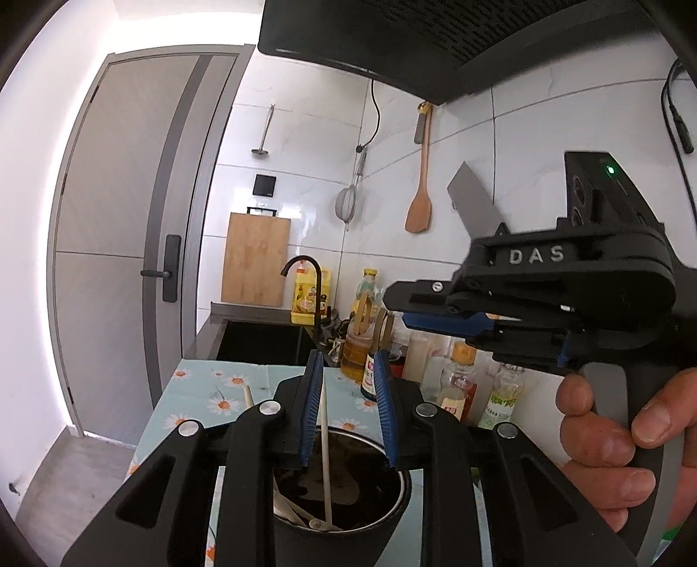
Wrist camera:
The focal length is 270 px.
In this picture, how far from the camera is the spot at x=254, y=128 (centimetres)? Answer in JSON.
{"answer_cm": 94.5}
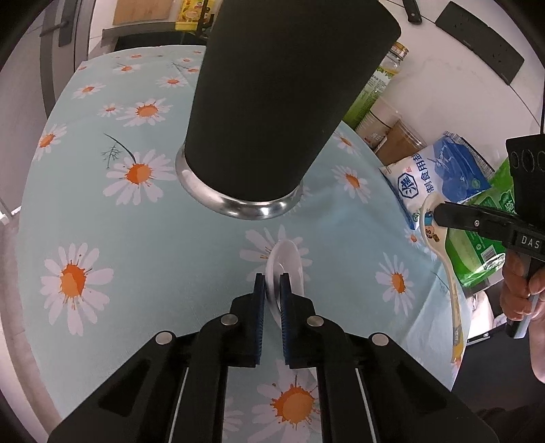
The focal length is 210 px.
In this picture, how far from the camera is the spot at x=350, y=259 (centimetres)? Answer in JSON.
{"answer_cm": 17.8}
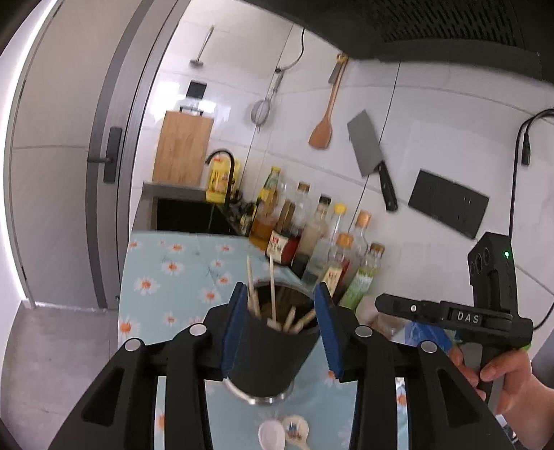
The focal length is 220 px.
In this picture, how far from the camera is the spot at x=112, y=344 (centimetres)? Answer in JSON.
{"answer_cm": 94.0}
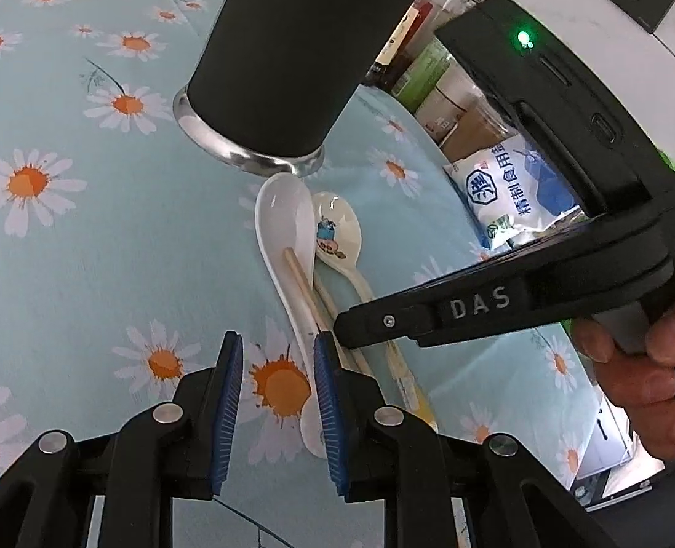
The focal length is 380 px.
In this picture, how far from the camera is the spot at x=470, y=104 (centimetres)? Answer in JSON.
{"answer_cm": 39.5}
